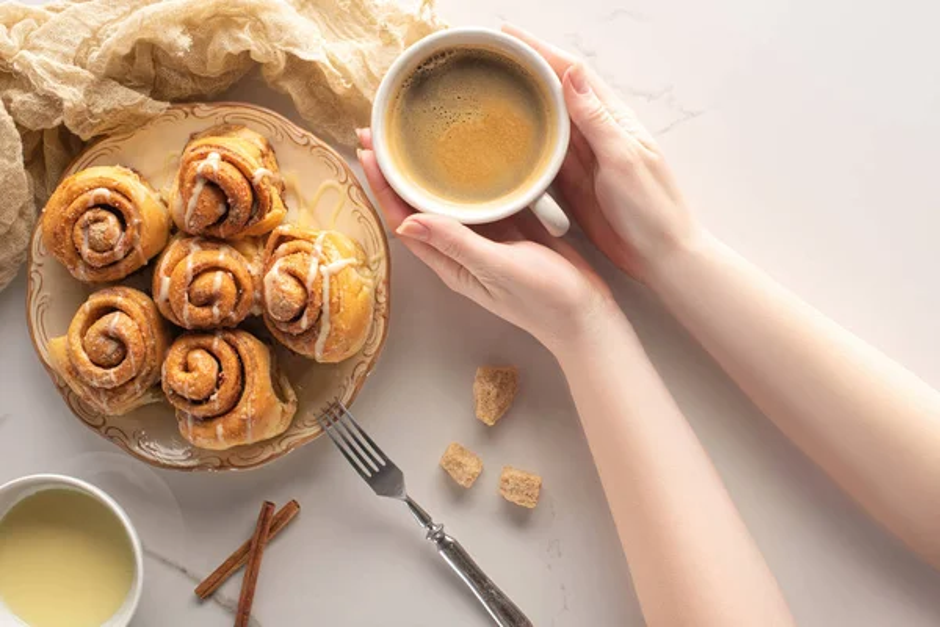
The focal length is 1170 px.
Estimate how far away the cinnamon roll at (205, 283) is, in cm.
61.2
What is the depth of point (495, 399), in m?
0.659
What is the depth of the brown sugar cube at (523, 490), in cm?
65.9
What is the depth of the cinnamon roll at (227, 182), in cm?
60.9
